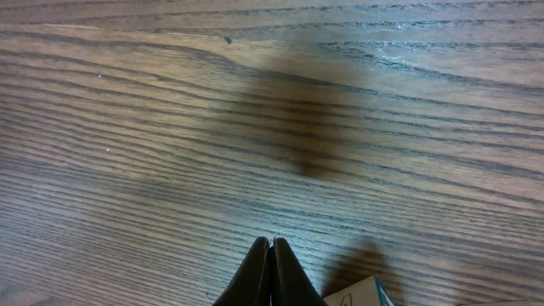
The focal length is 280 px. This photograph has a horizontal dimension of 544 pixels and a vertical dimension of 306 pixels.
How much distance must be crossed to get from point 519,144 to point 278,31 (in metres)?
0.105

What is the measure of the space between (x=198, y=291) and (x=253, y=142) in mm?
90

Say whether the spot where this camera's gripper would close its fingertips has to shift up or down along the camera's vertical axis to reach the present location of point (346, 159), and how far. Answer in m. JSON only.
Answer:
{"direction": "up", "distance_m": 0.032}

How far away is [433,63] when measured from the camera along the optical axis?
0.106 meters

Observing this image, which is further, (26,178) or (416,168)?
(26,178)

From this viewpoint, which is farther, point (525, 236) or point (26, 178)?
point (26, 178)

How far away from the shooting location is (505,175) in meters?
0.108

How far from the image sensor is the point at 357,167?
0.120 metres

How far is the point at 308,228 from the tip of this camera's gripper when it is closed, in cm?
4.0

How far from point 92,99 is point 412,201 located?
0.161 m

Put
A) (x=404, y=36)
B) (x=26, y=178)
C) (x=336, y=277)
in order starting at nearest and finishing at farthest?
(x=404, y=36) < (x=336, y=277) < (x=26, y=178)

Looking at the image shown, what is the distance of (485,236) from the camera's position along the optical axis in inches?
4.51

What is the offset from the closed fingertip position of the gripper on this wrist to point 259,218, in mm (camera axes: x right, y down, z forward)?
(-5, -2, 39)

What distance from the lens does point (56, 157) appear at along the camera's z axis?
0.499ft

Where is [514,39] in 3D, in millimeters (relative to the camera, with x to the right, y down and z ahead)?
(89, -41, 99)

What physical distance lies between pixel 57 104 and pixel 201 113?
0.083m

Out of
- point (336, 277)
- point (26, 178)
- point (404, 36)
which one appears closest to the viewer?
point (404, 36)

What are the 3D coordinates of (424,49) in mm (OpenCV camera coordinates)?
(60, -39, 105)

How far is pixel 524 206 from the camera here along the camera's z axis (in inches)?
4.30

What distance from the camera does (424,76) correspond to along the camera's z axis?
10.7 cm

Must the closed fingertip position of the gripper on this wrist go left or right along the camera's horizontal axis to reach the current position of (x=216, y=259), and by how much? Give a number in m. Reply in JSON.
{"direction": "left", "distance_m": 0.028}

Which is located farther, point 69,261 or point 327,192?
point 69,261

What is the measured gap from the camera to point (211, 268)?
146mm

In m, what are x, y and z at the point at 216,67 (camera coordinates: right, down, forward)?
(-0.024, -0.038, 0.124)

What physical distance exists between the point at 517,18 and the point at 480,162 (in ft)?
0.175

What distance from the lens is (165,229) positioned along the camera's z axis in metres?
0.147

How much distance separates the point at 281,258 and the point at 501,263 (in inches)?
4.12
